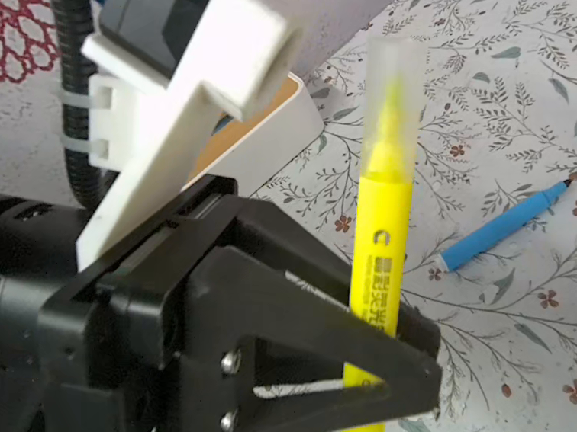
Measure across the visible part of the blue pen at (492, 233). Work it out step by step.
True span ≈ 11.6 cm
Edges: (444, 264), (569, 185)
Span in the image = √((569 - 444)² + (264 - 185)²) = 148 px
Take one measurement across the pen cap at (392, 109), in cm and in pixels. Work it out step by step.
True span ≈ 1.5 cm
Edges: (363, 107), (420, 112)
Span in the image = √((420 - 363)² + (112 - 107)²) = 57 px
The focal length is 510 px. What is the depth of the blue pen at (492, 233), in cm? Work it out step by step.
Distance from the camera = focal length · true span / span in the image = 510 · 11.6 / 148 = 40.0 cm
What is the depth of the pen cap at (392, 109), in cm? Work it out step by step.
Distance from the camera = focal length · true span / span in the image = 510 · 1.5 / 57 = 13.4 cm
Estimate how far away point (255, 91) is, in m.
0.131
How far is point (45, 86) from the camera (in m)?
0.576
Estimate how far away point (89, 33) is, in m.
0.140
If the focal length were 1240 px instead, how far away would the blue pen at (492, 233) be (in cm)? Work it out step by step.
Distance from the camera = focal length · true span / span in the image = 1240 · 11.6 / 148 = 97.2 cm
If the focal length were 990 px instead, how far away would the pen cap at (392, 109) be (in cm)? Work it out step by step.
Distance from the camera = focal length · true span / span in the image = 990 · 1.5 / 57 = 26.1 cm
